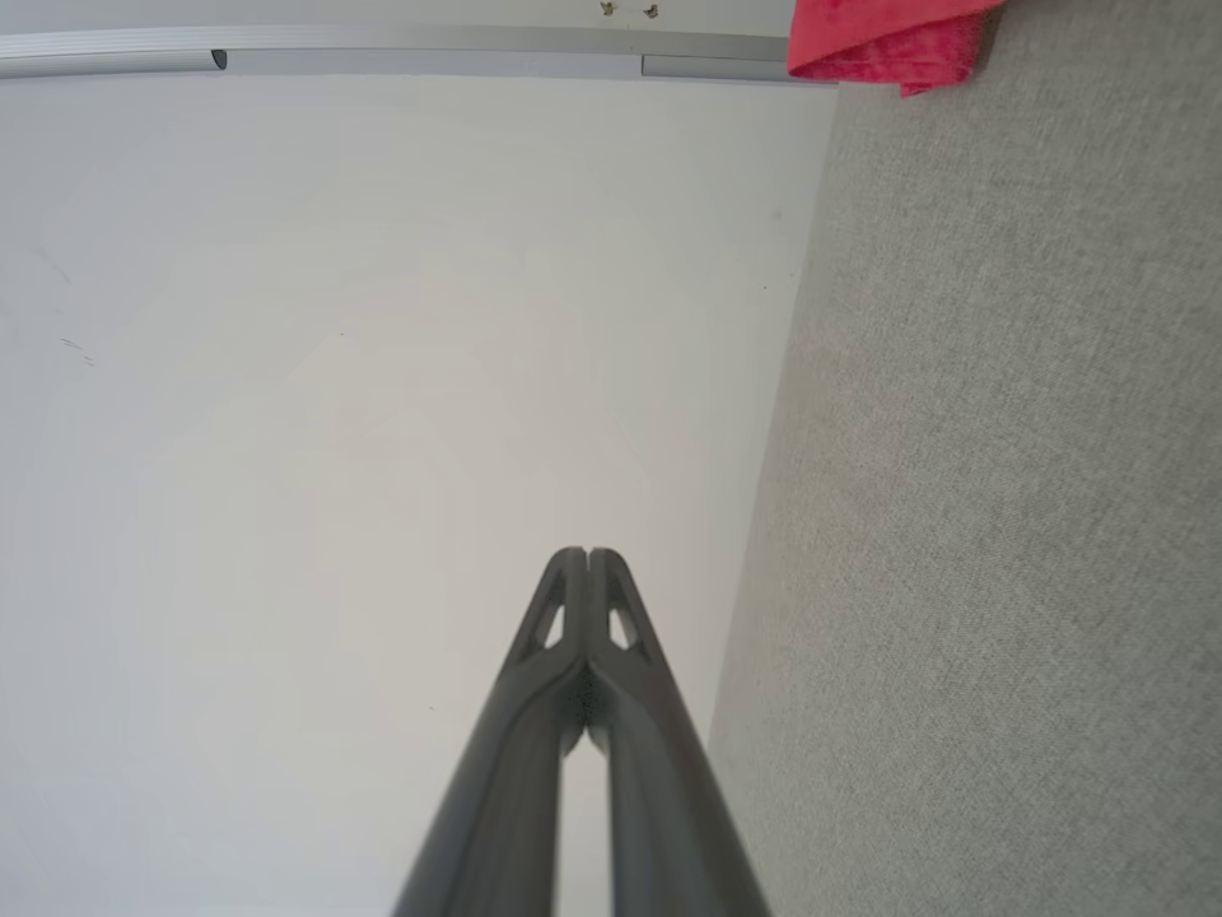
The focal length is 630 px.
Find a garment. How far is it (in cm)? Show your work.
Pixel: (882, 40)
Opposite edges: (788, 49), (979, 49)
Apparent span = 979 - 788 = 191 px
Physical span ≈ 6.5 cm
Distance = focal length * physical span / apparent span = 630 * 6.5 / 191 = 21.4 cm
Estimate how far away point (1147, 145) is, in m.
0.132
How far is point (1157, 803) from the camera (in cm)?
12.8
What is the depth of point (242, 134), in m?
0.485
